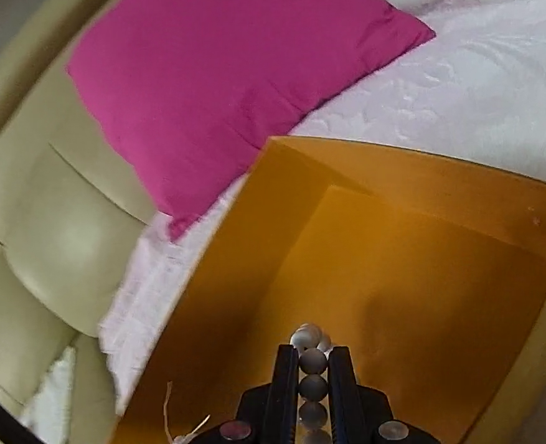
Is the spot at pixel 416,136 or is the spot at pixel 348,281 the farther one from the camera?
The spot at pixel 416,136
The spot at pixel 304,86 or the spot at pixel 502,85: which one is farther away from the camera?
The spot at pixel 304,86
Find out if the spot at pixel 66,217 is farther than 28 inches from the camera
Nope
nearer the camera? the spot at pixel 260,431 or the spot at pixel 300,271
The spot at pixel 260,431
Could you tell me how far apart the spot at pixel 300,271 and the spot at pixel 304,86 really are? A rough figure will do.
About 9 inches
